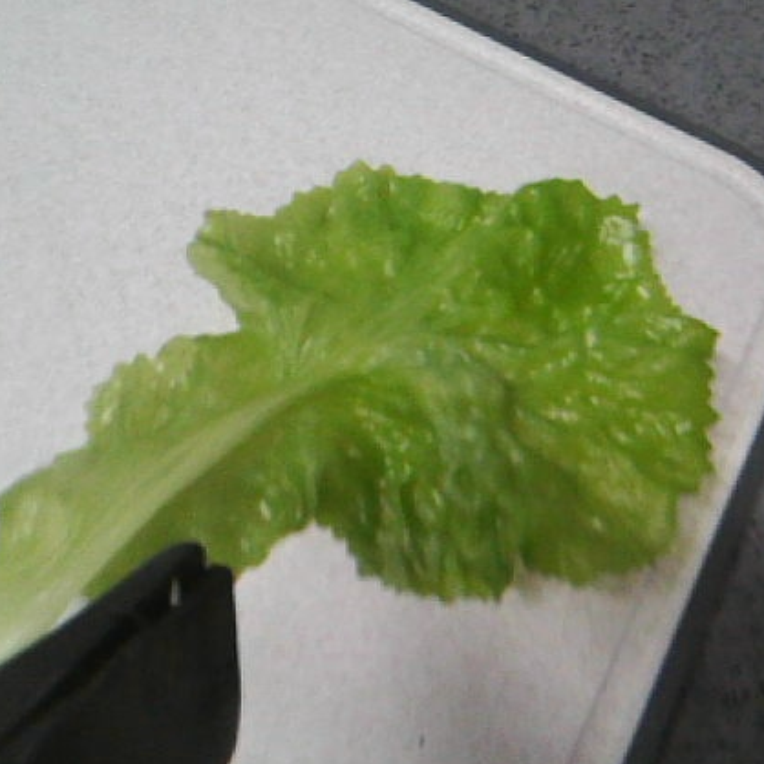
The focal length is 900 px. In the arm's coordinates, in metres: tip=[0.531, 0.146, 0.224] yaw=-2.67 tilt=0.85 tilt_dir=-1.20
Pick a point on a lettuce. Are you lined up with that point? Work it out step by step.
Lettuce: pixel (459, 377)
Spot straight below the gripper: (489, 696)
Gap right in the image ≈ -0.008 m
Gap up in the image ≈ 0.063 m
Image right, in the arm's axes = (cos(yaw), sin(yaw)) = (cos(-2.67), sin(-2.67)) = (-0.891, -0.454)
Image up, in the arm's axes = (-sin(yaw), cos(yaw)) = (0.454, -0.891)
Move = gap right * image right + gap up * image up = -0.008 * (-0.891, -0.454) + 0.063 * (0.454, -0.891) = (0.036, -0.053) m
Goal = tip + move = (0.531, 0.146) + (0.036, -0.053) = (0.567, 0.093) m
Distance to move = sqrt(0.036^2 + (-0.053)^2) = 0.064 m
Lined up (within 0.02 m)? 0.064 >= 0.02, so no
